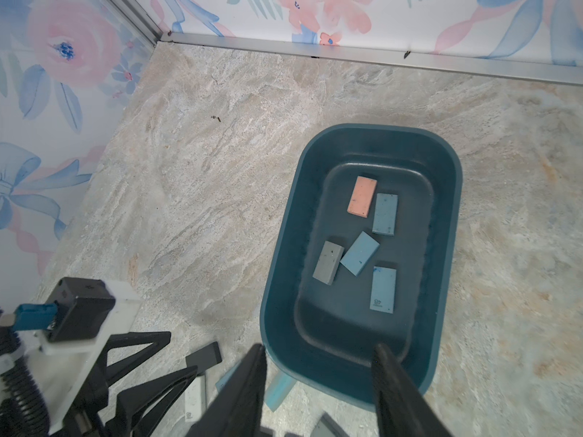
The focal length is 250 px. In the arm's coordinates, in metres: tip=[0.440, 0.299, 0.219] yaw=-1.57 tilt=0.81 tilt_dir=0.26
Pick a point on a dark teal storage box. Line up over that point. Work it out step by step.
Dark teal storage box: pixel (323, 330)
Where the gripper would land: (367, 322)
Error right in the image ≈ -0.051 m
Error up in the image ≈ -0.010 m
Image right, in the arm's axes = (cos(yaw), sin(yaw)) = (cos(-1.57), sin(-1.57)) = (0.001, -1.000)
Image up, in the arm's axes = (-sin(yaw), cos(yaw)) = (1.000, 0.001)
Move = error right × image right + error up × image up = -0.051 × (0.001, -1.000) + (-0.010) × (1.000, 0.001) = (-0.010, 0.051) m
Goal = tip + move = (0.440, 0.299) + (-0.010, 0.051) = (0.430, 0.350) m
Distance to move = √((-0.010)² + 0.051²) = 0.052 m
Lined up already (within 0.02 m)? 0.052 ≥ 0.02, so no
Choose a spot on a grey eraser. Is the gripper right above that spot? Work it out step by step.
Grey eraser: pixel (330, 255)
Where the gripper would land: (367, 322)
Error right in the image ≈ -0.039 m
Error up in the image ≈ 0.068 m
Image right, in the arm's axes = (cos(yaw), sin(yaw)) = (cos(-1.57), sin(-1.57)) = (0.001, -1.000)
Image up, in the arm's axes = (-sin(yaw), cos(yaw)) = (1.000, 0.001)
Move = error right × image right + error up × image up = -0.039 × (0.001, -1.000) + 0.068 × (1.000, 0.001) = (0.068, 0.039) m
Goal = tip + move = (0.440, 0.299) + (0.068, 0.039) = (0.508, 0.338) m
Distance to move = √(0.068² + 0.039²) = 0.078 m
Lined up (within 0.02 m)? 0.078 ≥ 0.02, so no
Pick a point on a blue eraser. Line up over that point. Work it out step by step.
Blue eraser: pixel (364, 246)
Where the gripper would land: (367, 322)
Error right in the image ≈ 0.001 m
Error up in the image ≈ 0.077 m
Image right, in the arm's axes = (cos(yaw), sin(yaw)) = (cos(-1.57), sin(-1.57)) = (0.001, -1.000)
Image up, in the arm's axes = (-sin(yaw), cos(yaw)) = (1.000, 0.001)
Move = error right × image right + error up × image up = 0.001 × (0.001, -1.000) + 0.077 × (1.000, 0.001) = (0.077, -0.001) m
Goal = tip + move = (0.440, 0.299) + (0.077, -0.001) = (0.517, 0.298) m
Distance to move = √(0.077² + (-0.001)²) = 0.077 m
Lined up already (within 0.02 m)? 0.077 ≥ 0.02, so no
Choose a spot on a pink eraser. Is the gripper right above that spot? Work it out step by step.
Pink eraser: pixel (364, 187)
Where the gripper would land: (367, 322)
Error right in the image ≈ 0.005 m
Error up in the image ≈ 0.145 m
Image right, in the arm's axes = (cos(yaw), sin(yaw)) = (cos(-1.57), sin(-1.57)) = (0.001, -1.000)
Image up, in the arm's axes = (-sin(yaw), cos(yaw)) = (1.000, 0.001)
Move = error right × image right + error up × image up = 0.005 × (0.001, -1.000) + 0.145 × (1.000, 0.001) = (0.145, -0.005) m
Goal = tip + move = (0.440, 0.299) + (0.145, -0.005) = (0.585, 0.294) m
Distance to move = √(0.145² + (-0.005)²) = 0.145 m
Lined up (within 0.02 m)? 0.145 ≥ 0.02, so no
